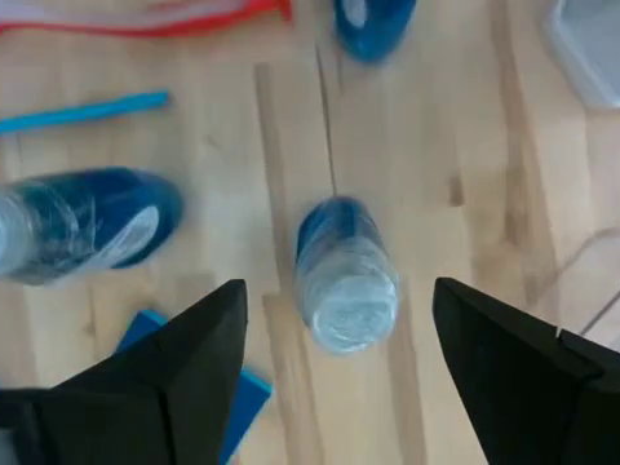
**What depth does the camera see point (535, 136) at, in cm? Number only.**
28.3

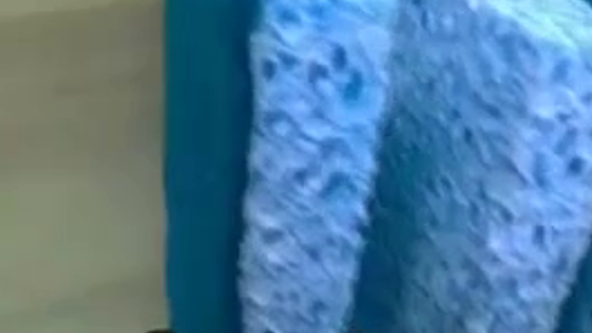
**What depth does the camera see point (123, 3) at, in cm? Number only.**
12.3

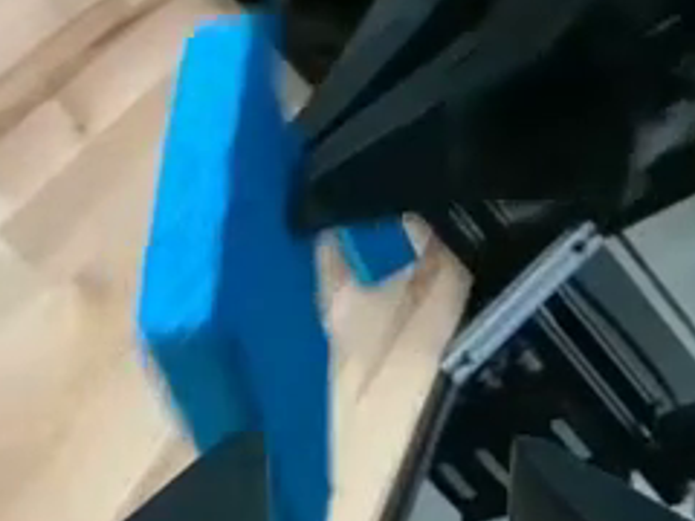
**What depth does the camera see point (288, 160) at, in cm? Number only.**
17.4

